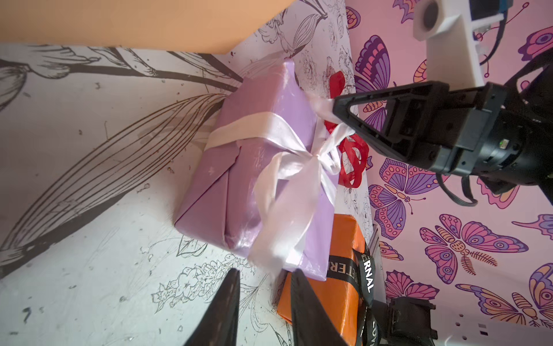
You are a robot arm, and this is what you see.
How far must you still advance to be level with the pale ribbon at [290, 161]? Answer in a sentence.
Counting only the direction the gripper points, the pale ribbon at [290, 161] is ahead of the jaw tips by 6.0cm.

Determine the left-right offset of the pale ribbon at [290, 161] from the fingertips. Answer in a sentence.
Measured sideways from the fingers, the position of the pale ribbon at [290, 161] is 1.6cm right.

